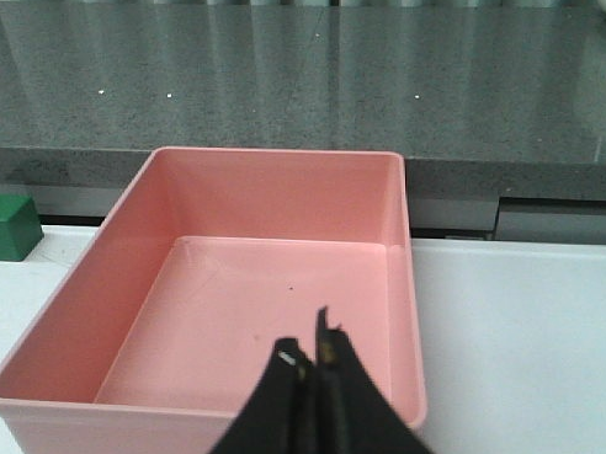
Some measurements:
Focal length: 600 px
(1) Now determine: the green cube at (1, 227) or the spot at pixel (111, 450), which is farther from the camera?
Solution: Comparing how far the green cube at (1, 227) and the spot at pixel (111, 450) are from the camera, the farther is the green cube at (1, 227).
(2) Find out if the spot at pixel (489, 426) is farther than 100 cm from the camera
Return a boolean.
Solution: False
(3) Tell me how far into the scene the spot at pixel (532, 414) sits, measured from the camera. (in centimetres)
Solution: The spot at pixel (532, 414) lies at roughly 44.1 cm from the camera.
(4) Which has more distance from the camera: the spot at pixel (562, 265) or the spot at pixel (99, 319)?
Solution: Ranking the spot at pixel (99, 319) and the spot at pixel (562, 265) by depth, the farther comes out as the spot at pixel (562, 265).
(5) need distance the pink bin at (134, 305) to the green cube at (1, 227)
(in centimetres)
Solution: The pink bin at (134, 305) and the green cube at (1, 227) are 17.1 cm apart.
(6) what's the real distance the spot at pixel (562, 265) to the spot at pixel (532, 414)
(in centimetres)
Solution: The direct distance between the spot at pixel (562, 265) and the spot at pixel (532, 414) works out to 19.7 cm.
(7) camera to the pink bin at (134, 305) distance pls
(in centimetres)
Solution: From where the picture was taken, the pink bin at (134, 305) is about 52.2 cm away.
